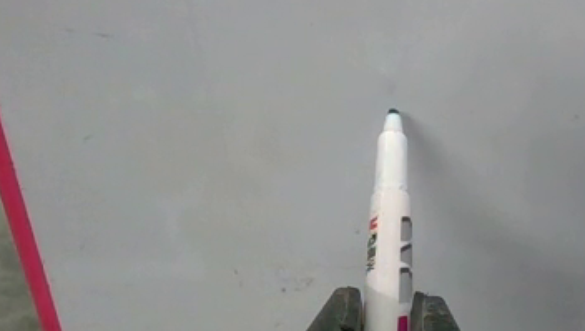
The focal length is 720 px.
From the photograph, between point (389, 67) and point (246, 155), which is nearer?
point (389, 67)

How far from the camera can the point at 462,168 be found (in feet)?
0.72

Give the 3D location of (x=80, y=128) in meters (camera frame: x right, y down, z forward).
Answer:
(-0.059, -0.010, 0.220)

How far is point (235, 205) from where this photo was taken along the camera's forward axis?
234mm

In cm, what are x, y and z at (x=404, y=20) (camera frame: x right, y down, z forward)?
(3.0, -3.8, 19.3)

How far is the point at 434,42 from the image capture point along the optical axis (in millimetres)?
196

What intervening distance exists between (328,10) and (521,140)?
70 millimetres

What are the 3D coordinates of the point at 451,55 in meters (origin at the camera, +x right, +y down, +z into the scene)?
(0.044, -0.030, 0.198)

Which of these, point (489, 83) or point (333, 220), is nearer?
point (489, 83)

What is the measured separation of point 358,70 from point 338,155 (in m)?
0.03

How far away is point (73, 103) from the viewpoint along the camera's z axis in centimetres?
21.5

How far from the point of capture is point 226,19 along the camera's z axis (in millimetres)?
197

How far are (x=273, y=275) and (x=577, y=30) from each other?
5.02 inches

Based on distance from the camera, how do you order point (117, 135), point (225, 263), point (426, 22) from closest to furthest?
point (426, 22)
point (117, 135)
point (225, 263)

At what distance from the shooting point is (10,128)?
0.723ft

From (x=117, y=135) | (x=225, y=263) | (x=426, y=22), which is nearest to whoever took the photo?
(x=426, y=22)

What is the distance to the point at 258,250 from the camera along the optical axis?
0.803 ft

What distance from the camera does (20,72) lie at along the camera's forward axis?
0.689 ft

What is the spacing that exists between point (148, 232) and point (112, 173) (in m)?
0.02

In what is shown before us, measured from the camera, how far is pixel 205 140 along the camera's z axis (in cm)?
22.0

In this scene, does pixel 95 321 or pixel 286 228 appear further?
pixel 95 321
